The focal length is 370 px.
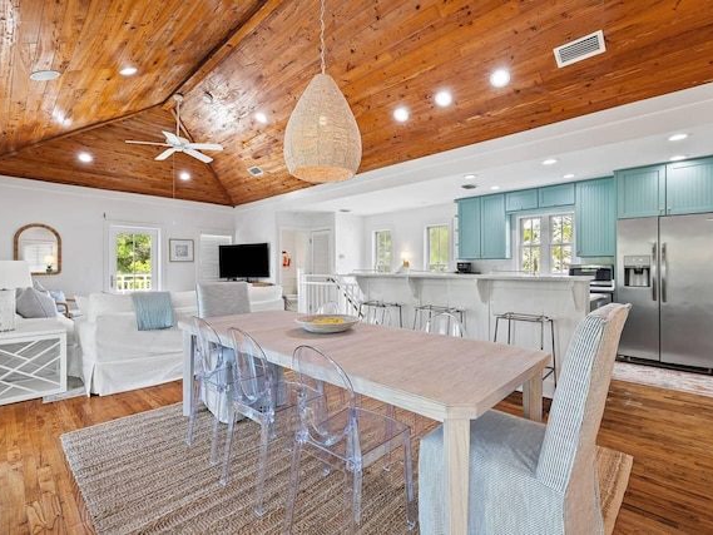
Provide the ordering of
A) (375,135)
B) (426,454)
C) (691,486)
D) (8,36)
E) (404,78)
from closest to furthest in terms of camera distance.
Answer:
(426,454) → (691,486) → (8,36) → (404,78) → (375,135)

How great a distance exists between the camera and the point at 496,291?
12.0 ft

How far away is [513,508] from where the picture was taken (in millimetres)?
1280

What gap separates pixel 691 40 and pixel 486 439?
3.13m

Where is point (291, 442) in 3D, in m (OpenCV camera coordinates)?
(-0.45, 1.20, 2.56)

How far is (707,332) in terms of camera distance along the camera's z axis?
3936mm

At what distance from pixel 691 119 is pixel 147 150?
6.98 m

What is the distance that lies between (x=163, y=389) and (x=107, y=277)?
12.8 feet

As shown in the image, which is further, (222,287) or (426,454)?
(222,287)

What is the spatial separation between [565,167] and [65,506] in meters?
5.21

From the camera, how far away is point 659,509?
6.08ft

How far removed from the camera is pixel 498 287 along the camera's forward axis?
3648 mm

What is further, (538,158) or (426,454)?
(538,158)

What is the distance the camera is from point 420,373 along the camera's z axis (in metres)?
1.52

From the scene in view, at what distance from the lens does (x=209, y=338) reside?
96.9 inches

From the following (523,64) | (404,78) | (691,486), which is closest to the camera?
(691,486)

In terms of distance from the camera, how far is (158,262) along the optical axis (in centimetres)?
730

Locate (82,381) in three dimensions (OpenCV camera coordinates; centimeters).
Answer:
(-281, 117, 387)

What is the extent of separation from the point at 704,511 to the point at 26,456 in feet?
12.9

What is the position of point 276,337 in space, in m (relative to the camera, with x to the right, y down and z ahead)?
(-0.49, 0.43, 2.28)

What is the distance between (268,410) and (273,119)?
4.17m

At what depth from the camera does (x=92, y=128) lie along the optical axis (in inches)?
210
